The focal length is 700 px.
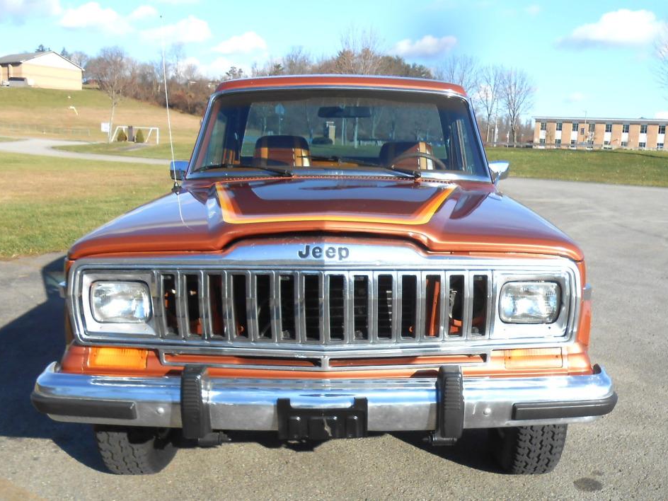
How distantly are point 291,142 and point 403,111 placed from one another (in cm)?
71

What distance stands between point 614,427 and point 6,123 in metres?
68.8

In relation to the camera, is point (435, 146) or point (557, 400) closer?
point (557, 400)

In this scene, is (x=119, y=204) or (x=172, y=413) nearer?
(x=172, y=413)

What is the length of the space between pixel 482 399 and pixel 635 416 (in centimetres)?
190

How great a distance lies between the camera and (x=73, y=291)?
8.69 feet

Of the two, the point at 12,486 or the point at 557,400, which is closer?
the point at 557,400

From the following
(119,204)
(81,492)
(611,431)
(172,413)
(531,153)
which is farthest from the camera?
(531,153)

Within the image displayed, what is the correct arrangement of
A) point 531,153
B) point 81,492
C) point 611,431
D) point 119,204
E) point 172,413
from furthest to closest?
point 531,153, point 119,204, point 611,431, point 81,492, point 172,413

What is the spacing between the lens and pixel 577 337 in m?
2.68

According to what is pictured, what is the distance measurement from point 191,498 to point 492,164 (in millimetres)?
2669

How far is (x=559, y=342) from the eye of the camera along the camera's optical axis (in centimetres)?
264

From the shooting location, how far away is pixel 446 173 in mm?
3864

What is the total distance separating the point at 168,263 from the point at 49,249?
674 cm

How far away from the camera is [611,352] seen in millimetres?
5083

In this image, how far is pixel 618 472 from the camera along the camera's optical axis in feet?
10.8

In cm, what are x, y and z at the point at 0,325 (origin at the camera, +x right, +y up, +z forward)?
(-264, -60, 551)

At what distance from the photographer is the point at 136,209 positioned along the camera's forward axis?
333 cm

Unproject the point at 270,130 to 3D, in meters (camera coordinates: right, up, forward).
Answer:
(-0.38, 0.72, 4.21)

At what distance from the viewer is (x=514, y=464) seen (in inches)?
124

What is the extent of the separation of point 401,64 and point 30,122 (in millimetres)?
48605

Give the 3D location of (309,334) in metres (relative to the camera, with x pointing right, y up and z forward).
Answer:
(-0.09, -0.31, 2.59)

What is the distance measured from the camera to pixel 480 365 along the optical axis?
2.64 metres
